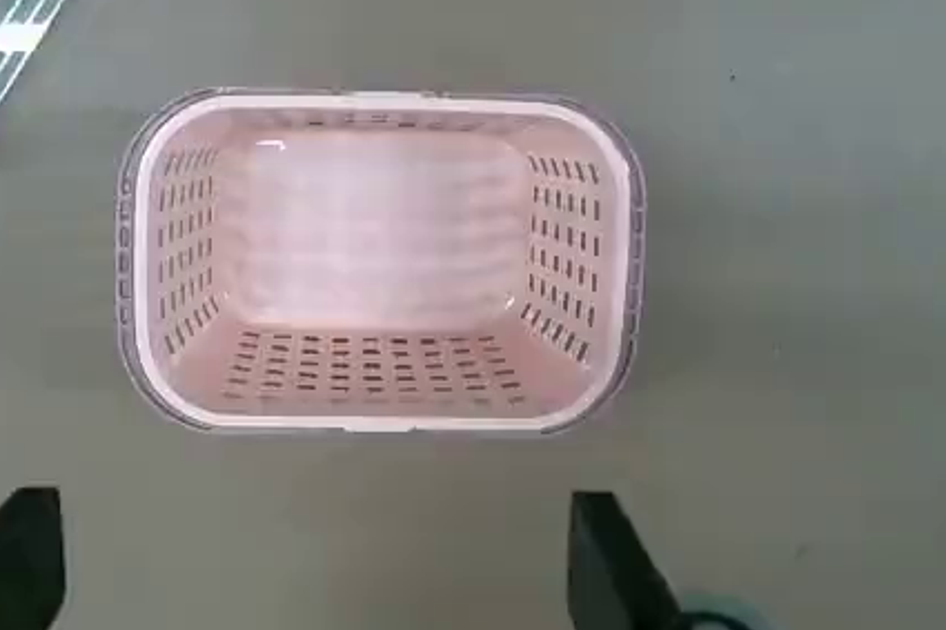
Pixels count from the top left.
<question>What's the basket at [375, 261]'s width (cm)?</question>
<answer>19.8</answer>
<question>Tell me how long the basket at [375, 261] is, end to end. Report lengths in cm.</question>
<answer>30.1</answer>
